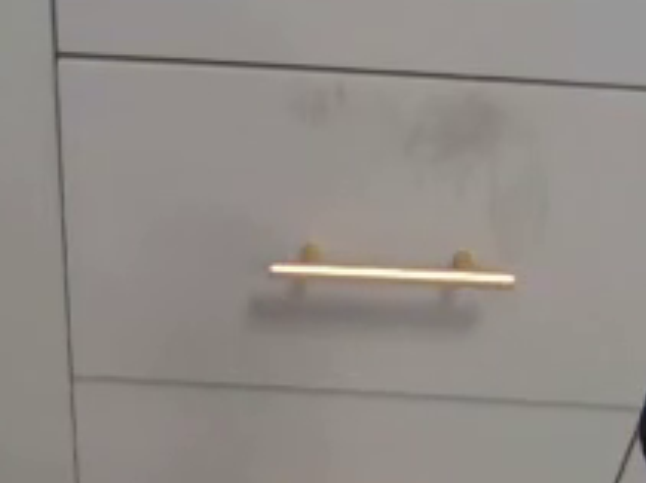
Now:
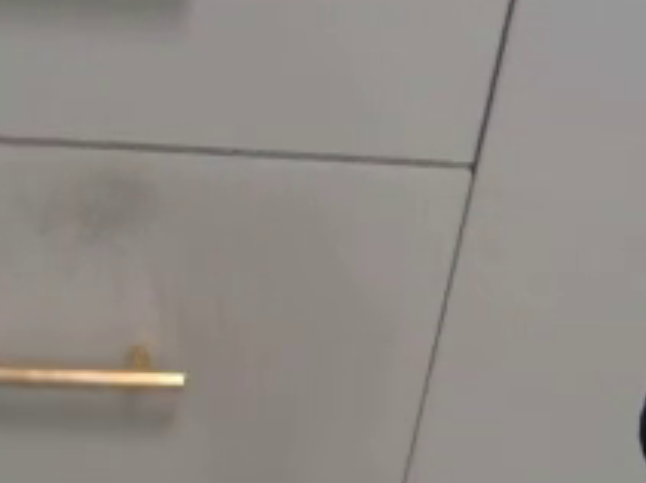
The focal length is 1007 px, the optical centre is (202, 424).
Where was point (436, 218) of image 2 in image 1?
out of view
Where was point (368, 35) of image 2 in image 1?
out of view
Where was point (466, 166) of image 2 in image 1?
out of view
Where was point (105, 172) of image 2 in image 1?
[471, 98]
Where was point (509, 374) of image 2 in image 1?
out of view
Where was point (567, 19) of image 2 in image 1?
out of view
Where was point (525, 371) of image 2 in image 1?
out of view
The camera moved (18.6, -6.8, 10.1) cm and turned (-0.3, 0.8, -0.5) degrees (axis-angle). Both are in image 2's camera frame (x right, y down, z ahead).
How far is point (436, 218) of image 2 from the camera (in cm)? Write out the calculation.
In image 1: out of view, so can't triangulate
Depth: about 46.8 cm
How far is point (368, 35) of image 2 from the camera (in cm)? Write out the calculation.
In image 1: out of view, so can't triangulate
Depth: about 41.2 cm
